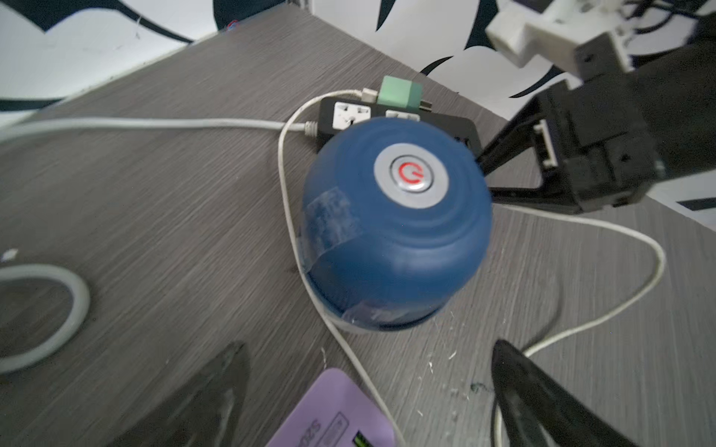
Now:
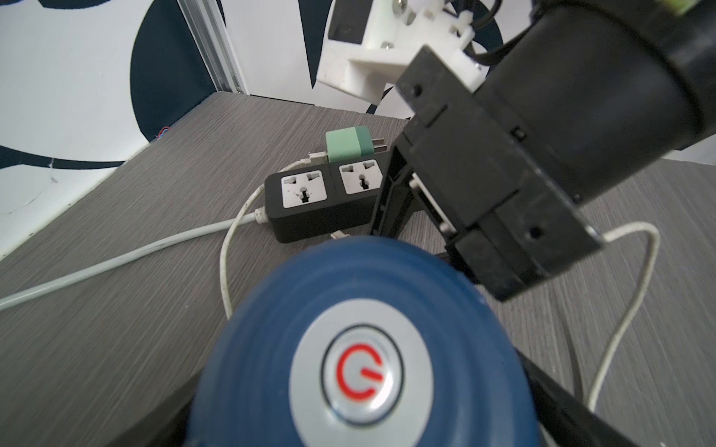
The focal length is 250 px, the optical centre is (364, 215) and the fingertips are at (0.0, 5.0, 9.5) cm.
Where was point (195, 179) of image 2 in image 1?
[256, 78]
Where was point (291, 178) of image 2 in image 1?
[343, 105]
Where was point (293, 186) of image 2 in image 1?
[344, 112]
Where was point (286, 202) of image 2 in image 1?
[335, 124]
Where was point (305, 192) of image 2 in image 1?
[352, 121]
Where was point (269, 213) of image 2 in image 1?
[320, 127]
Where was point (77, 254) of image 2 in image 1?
[153, 106]
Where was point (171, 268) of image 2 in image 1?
[228, 145]
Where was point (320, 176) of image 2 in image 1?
[369, 113]
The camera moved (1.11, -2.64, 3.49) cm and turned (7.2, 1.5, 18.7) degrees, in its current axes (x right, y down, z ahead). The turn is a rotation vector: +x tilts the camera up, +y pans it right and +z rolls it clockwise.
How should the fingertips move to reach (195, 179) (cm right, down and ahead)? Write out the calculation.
Match in image 1: (256, 78)
Lens distortion: small, but non-square pixels can throw off triangulation
Depth by eye ≈ 26.3 cm
Right of the camera ≈ -17.9 cm
Down from the camera ≈ -3.5 cm
Offset = (right, down, depth) - fingertips = (-17.9, -3.5, 26.3) - (0.0, 5.0, 9.5) = (-17.9, -8.5, 16.8) cm
Would closing now pinch that exact spot? no
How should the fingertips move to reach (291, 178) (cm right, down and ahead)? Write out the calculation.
Match in image 1: (343, 105)
Lens distortion: small, but non-square pixels can throw off triangulation
Depth by eye ≈ 21.2 cm
Right of the camera ≈ -6.2 cm
Down from the camera ≈ -2.9 cm
Offset = (right, down, depth) - fingertips = (-6.2, -2.9, 21.2) - (0.0, 5.0, 9.5) = (-6.2, -7.9, 11.7) cm
Would closing now pinch that exact spot? no
